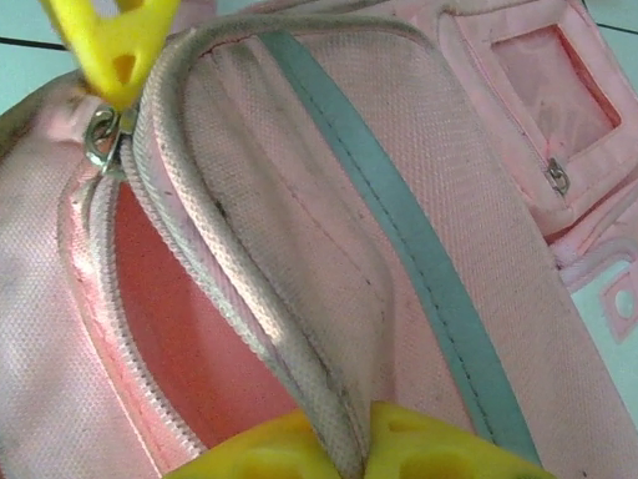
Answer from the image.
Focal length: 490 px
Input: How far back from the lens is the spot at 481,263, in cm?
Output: 14.1 cm.
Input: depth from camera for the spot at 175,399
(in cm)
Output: 9.2 cm.
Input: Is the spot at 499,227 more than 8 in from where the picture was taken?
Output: No.
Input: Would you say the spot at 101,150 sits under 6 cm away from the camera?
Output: No.
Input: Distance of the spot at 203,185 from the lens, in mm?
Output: 74 mm.
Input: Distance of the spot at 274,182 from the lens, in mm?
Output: 89 mm.
